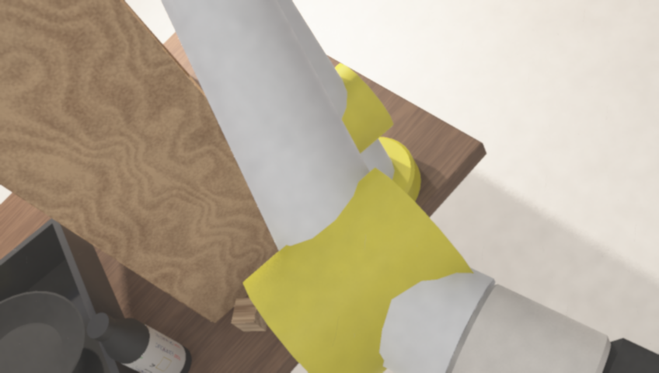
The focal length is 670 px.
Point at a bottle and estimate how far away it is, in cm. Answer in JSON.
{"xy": [139, 345], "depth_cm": 77.8}
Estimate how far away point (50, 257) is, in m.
1.03
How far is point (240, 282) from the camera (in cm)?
86.1
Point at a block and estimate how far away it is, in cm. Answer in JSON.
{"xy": [247, 316], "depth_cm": 82.7}
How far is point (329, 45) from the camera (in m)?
2.02
